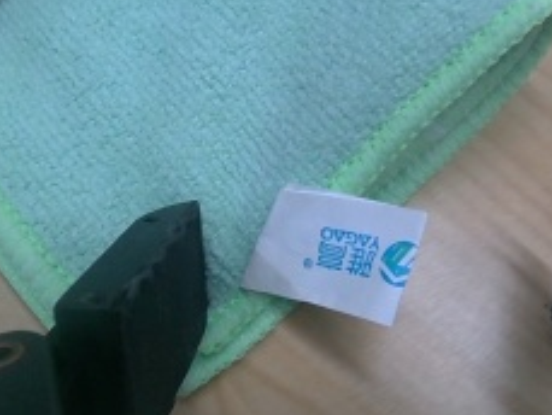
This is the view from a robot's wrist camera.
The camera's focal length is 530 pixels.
**Question:** I'd like the distance from the camera to the white label at (336,252). I need it in centimetres. Just the number.
**Answer:** 8.7

**Question:** How far away does point (309,119) sit from the point where this was shot (centimetres)? Just the number.
**Answer:** 10.8

**Question:** What is the direct line distance between the white label at (336,252) and point (355,138) (centimetres)? Just the number.
**Answer:** 2.7

**Question:** Give the depth of point (78,269) relative to the camera. I need it in centimetres. Just the number.
**Answer:** 9.9

**Question:** Estimate depth: point (355,138). I need it in centimetres. Just the number.
**Answer:** 10.3

**Question:** Distance of point (521,281) from camera < 6 centimeters? Answer yes or no.
**Answer:** no

**Question:** depth from camera for point (194,167)
I need it in centimetres. Just the number.
**Answer:** 9.9

**Question:** Give me the depth of point (519,293). I need it in centimetres. Just the number.
**Answer:** 10.3

